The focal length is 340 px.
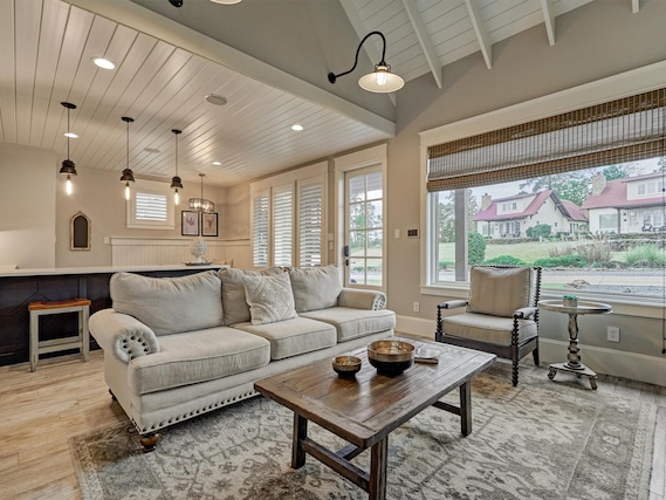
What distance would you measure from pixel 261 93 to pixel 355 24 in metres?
1.51

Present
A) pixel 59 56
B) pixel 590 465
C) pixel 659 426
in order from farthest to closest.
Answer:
1. pixel 59 56
2. pixel 659 426
3. pixel 590 465

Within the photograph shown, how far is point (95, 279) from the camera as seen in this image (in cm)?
383

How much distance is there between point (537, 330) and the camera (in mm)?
3091

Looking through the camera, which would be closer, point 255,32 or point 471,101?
point 255,32

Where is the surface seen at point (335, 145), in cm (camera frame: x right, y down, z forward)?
(4, -143, 468)

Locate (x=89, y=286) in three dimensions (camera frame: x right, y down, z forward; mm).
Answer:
(-2632, 392, 3786)

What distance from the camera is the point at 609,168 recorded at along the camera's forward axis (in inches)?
118

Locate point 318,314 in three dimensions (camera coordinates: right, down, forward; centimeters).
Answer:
(-13, 60, 319)

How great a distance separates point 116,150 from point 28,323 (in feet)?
8.62

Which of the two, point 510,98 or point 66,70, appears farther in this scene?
point 510,98

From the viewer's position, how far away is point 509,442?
1862 millimetres

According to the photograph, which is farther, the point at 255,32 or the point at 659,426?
the point at 255,32

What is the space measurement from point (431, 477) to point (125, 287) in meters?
2.20

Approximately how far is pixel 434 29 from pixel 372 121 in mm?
1099

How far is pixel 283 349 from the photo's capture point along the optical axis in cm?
246

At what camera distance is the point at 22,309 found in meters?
3.40

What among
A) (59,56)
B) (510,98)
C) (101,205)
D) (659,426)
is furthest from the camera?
(101,205)

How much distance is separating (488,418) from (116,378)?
7.71 feet

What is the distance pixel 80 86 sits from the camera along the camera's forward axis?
9.90 ft

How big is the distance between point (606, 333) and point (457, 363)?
6.52 feet

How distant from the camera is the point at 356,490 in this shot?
1520 mm

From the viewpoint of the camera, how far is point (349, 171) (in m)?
5.00
